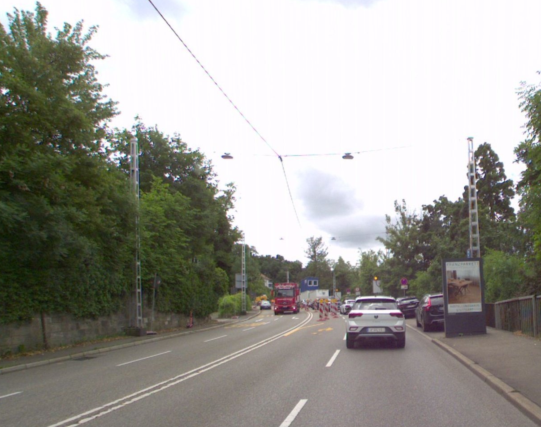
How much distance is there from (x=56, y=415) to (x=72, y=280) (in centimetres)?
1221

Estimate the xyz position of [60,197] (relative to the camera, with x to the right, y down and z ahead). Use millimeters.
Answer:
(-6564, -313, 17231)

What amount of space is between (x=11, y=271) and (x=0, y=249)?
2.71 feet

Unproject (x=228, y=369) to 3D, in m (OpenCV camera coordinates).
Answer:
(-0.85, 3.36, 9.62)

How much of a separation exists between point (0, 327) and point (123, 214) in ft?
22.4

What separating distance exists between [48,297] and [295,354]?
32.4ft

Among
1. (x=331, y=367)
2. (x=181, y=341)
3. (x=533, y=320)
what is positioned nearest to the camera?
(x=331, y=367)

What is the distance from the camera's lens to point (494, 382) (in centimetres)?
603

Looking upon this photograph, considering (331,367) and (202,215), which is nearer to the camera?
(331,367)

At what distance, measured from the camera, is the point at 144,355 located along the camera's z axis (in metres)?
14.7

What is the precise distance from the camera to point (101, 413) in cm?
644

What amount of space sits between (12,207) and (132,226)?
715 cm

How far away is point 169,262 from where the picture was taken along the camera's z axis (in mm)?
26379

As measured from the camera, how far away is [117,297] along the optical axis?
21.6m

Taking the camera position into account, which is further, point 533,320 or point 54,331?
point 54,331

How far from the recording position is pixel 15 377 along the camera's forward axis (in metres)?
12.3

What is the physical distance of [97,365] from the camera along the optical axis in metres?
13.0

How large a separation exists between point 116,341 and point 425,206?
36444 mm

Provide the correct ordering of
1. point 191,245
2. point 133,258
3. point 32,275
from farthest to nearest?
point 191,245 > point 133,258 > point 32,275

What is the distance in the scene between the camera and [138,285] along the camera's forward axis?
23.6m

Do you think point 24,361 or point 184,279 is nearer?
point 24,361

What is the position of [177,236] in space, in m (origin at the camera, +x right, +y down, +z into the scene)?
(-5.09, 1.54, 28.45)

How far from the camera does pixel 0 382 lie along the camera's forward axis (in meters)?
11.4
